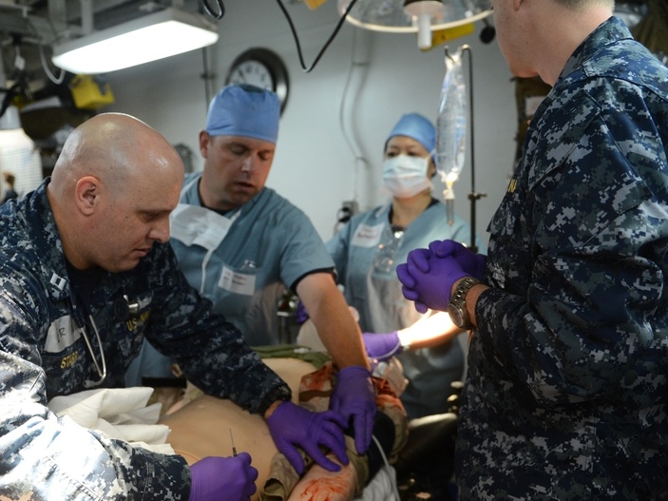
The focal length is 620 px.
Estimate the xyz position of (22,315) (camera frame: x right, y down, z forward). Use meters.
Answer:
(-0.59, 0.12, 1.16)

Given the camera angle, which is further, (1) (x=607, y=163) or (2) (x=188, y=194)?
(2) (x=188, y=194)

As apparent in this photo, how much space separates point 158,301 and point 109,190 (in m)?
0.45

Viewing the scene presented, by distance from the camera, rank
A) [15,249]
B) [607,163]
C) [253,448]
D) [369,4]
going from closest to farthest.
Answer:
[607,163] < [15,249] < [253,448] < [369,4]

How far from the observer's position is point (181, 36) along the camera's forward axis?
2.73 metres

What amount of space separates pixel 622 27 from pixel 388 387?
1228 mm

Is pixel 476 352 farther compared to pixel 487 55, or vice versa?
pixel 487 55

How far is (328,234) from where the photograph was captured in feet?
14.6

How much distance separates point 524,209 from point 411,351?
161cm

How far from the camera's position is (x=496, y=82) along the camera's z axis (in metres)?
3.57

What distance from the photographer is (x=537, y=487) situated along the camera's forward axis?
1216mm

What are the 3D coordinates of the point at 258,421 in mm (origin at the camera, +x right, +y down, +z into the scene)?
(-196, 447, 1603)

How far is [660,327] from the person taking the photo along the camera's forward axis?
1.18 meters

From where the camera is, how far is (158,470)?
45.6 inches

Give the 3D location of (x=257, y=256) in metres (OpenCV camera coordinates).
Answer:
(-0.27, 0.02, 2.24)

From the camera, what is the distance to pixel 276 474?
1.43m

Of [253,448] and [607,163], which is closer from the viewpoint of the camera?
[607,163]

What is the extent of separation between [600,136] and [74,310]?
3.61ft

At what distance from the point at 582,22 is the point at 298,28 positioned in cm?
337

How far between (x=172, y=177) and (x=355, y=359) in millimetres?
890

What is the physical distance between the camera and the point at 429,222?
287cm

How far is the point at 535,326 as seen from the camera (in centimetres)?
107

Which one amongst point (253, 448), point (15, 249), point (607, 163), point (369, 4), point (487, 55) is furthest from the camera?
point (487, 55)
